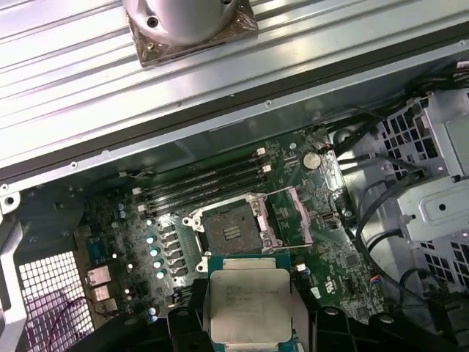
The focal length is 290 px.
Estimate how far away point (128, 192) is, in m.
0.343
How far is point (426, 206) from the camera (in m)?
0.254
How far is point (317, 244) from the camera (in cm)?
33.4
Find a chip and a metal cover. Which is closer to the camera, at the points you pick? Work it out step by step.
Chip: pixel (231, 231), depth ~ 33.3 cm
Metal cover: pixel (251, 298), depth ~ 15.4 cm
Depths: 15.4 < 33.3
Answer: metal cover
